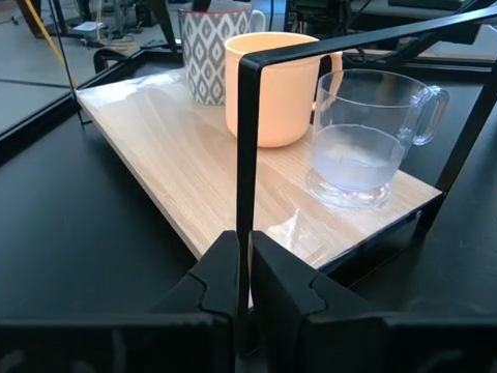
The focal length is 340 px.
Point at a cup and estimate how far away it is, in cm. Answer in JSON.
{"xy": [377, 117], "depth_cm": 21.1}
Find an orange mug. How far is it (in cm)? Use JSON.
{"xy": [289, 78], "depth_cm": 27.8}
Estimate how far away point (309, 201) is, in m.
0.274
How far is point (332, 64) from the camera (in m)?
0.324
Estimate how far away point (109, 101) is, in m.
0.434
